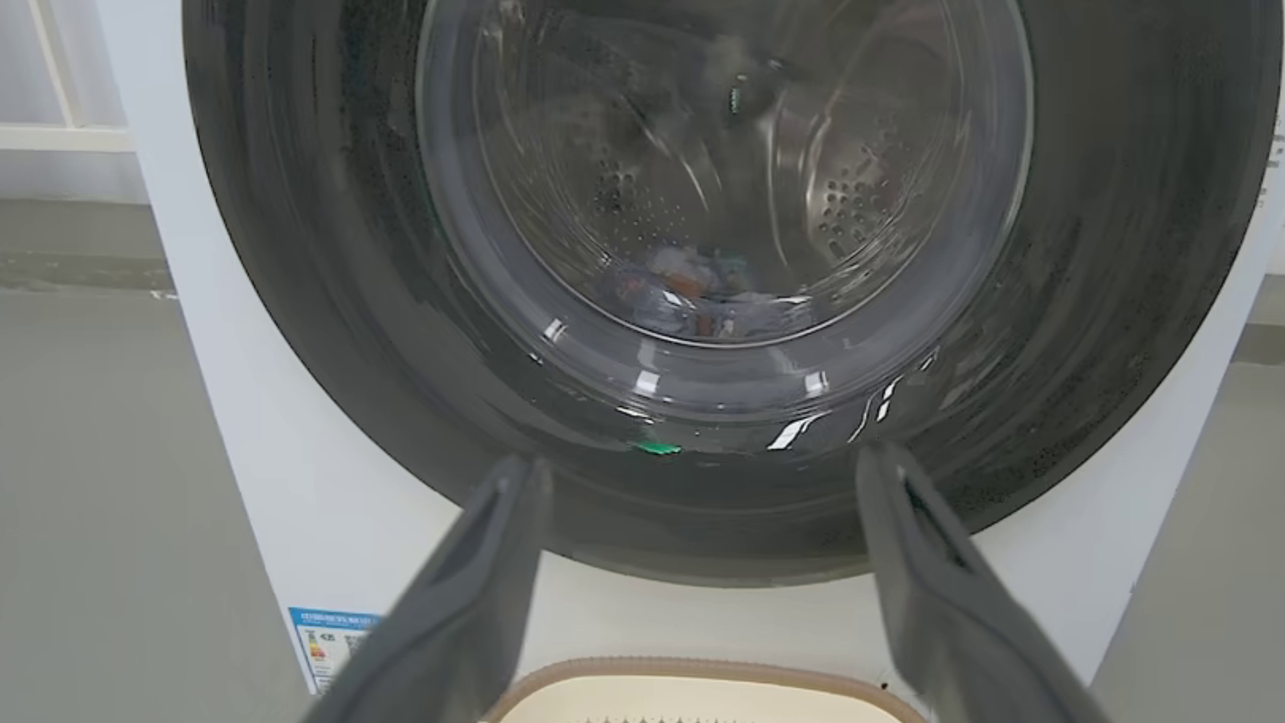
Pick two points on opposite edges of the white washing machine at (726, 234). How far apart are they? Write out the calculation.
Real span ≈ 54.7 cm
Opposite edges: (162, 234), (1274, 234)
Span in the image = 1274 − 162 = 1112 px
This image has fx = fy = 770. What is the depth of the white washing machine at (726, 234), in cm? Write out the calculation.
Distance = focal length × real span ÷ span in the image = 770 × 54.7 ÷ 1112 = 37.9 cm
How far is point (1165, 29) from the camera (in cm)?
28.9
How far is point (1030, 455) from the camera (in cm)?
38.5
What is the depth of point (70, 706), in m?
0.576
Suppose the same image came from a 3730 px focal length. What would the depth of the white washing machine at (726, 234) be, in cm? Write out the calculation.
Distance = focal length × real span ÷ span in the image = 3730 × 54.7 ÷ 1112 = 183.5 cm
